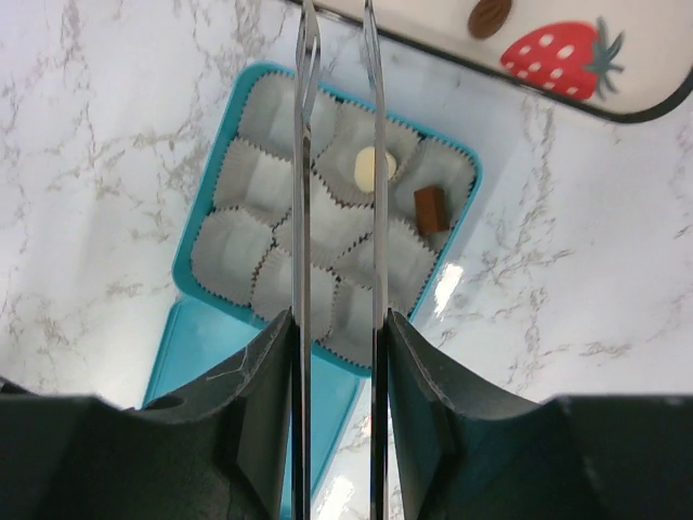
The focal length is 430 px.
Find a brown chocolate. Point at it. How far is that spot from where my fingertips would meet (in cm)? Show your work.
Where the fingertips would meet: pixel (338, 320), depth ≈ 14.9 cm
Brown chocolate: pixel (478, 26), depth ≈ 30.7 cm
Ahead = object depth - fingertip depth = 30.7 - 14.9 = 15.8 cm
Right of the fingertips ≈ 10.0 cm
Down from the fingertips ≈ -19.2 cm
Distance = √(ahead² + right² + down²) = √(15.8² + 10.0² + (-19.2)²) = 26.8 cm
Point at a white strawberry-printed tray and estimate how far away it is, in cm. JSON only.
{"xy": [614, 59], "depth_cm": 30.3}
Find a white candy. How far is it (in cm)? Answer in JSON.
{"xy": [364, 167], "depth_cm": 32.8}
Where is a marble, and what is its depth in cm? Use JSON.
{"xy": [561, 295], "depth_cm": 34.0}
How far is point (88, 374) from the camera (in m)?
0.42
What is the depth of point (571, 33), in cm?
30.5
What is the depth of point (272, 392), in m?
0.10
